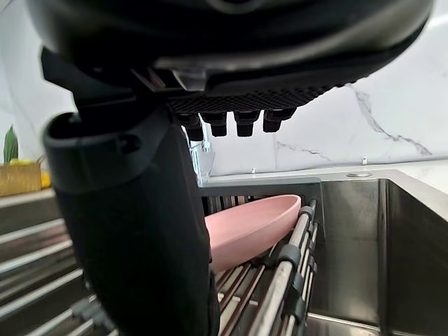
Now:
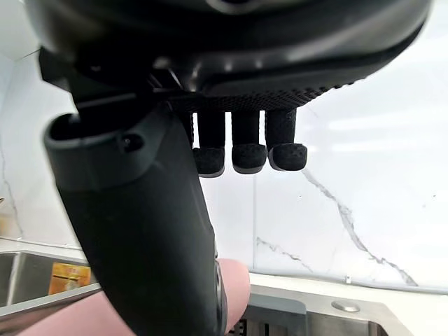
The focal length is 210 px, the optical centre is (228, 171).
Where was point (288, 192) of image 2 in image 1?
hidden
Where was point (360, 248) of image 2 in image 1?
[376, 130]
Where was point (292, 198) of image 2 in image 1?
hidden
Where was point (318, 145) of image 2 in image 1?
hidden
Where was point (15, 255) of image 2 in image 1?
hidden
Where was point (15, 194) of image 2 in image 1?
hidden
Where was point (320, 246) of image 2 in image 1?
[338, 137]
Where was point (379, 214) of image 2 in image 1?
[396, 94]
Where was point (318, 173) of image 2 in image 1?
hidden
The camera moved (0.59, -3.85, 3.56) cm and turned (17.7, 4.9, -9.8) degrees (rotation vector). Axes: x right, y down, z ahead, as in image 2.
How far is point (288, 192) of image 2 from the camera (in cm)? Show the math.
Match in image 1: hidden, so can't triangulate
Depth ~ 40.5 cm
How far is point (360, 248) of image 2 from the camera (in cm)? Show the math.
Match in image 1: (376, 130)
Lens distortion: small
With the camera's turn undone = (376, 130) rotated by (-17.7, -4.9, 9.8) degrees = (350, 219)
Shift in y = 219 - 248 = -29 px
Pixels from centre = 219 - 171 = 48 px
Depth = (focal length * move down - pixels from centre * move ahead) / shift = (210 * (-3.85) - 48 * 3.56) / (-29) = (-808.5 - 170.88) / (-29) = -979.38 / (-29) = 33.8 cm
